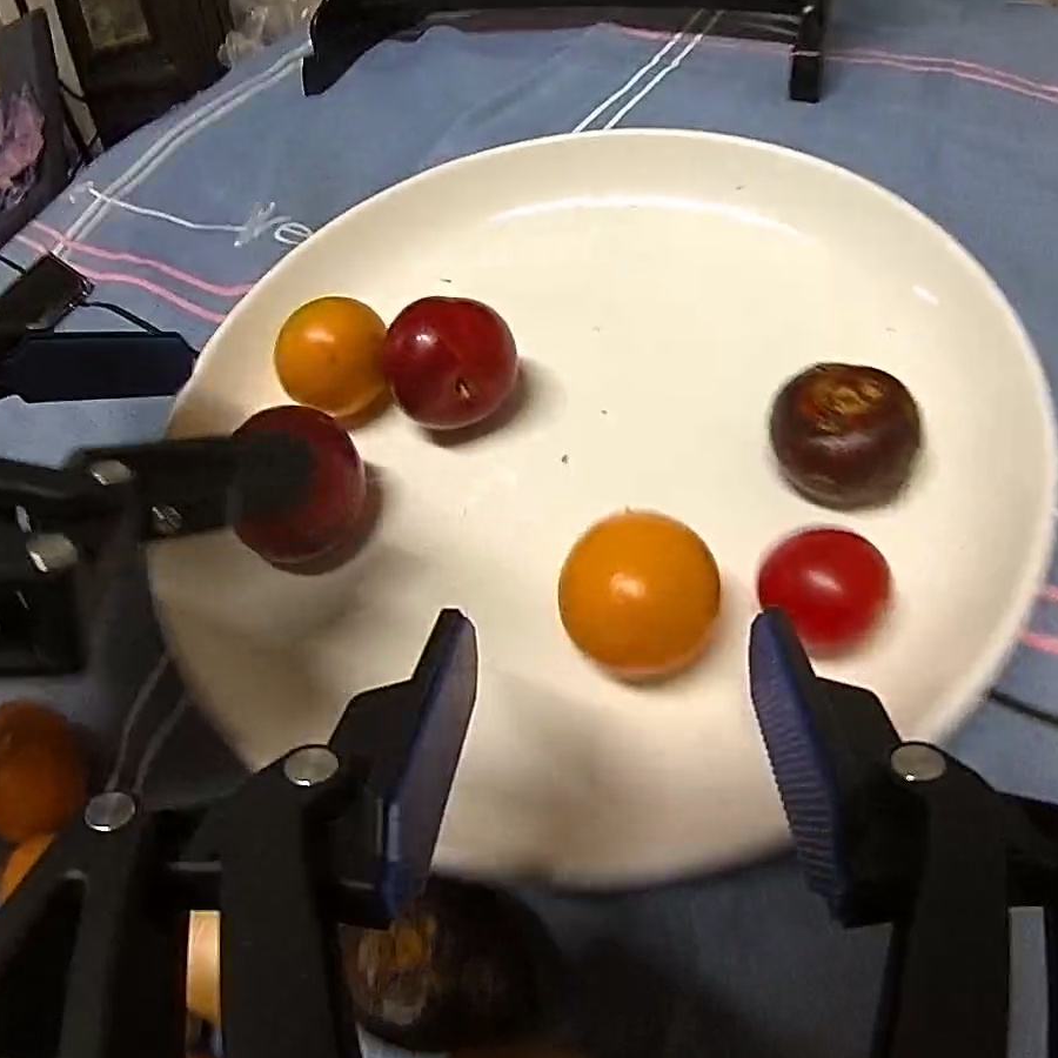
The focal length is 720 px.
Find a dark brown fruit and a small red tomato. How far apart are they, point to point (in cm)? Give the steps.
Dark brown fruit: pixel (846, 427), depth ~ 17.6 cm
Small red tomato: pixel (819, 576), depth ~ 14.9 cm
Gap in the image plane ~ 3.6 cm
Depth gap = 17.6 - 14.9 = 2.7 cm
Distance = sqrt(gap in the image plane**2 + depth gap**2) = sqrt(3.6**2 + 2.7**2) = 4.5 cm
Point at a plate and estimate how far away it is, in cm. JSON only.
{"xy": [663, 279], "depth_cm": 24.8}
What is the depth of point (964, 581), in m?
0.152
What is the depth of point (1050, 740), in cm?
14.1
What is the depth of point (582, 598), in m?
0.146
